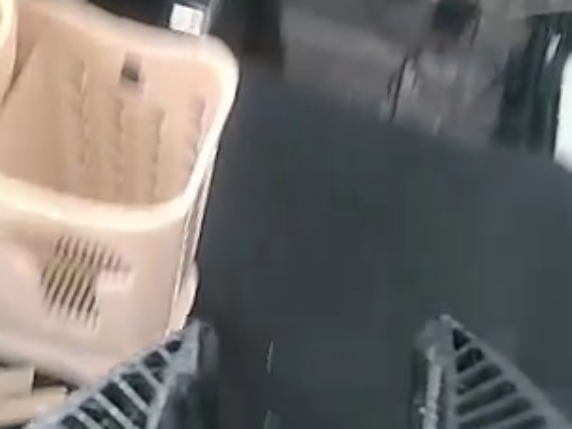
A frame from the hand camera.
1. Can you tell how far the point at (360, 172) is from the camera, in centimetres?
45.6
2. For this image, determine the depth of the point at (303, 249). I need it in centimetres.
43.0
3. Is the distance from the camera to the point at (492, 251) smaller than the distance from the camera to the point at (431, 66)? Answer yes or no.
yes
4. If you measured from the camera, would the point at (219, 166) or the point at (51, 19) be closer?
point at (51, 19)
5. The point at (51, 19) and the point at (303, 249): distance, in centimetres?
17.8
